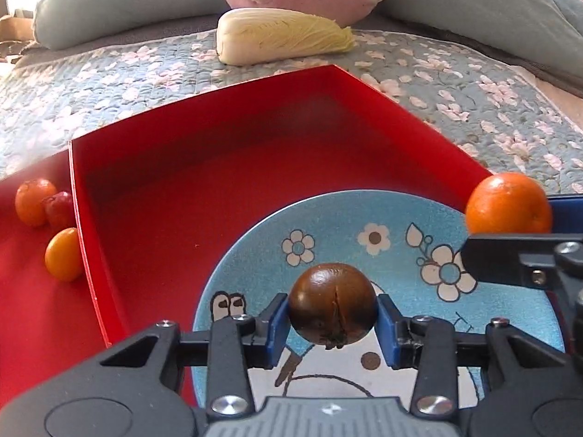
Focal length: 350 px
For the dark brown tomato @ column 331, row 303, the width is 3.6 centimeters.
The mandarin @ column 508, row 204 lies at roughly 12.1 centimeters from the camera.
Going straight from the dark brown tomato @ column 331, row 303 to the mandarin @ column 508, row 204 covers 7.9 centimeters.
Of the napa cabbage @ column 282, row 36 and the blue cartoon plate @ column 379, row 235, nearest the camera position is the blue cartoon plate.
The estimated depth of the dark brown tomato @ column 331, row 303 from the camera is 13.2 centimeters.
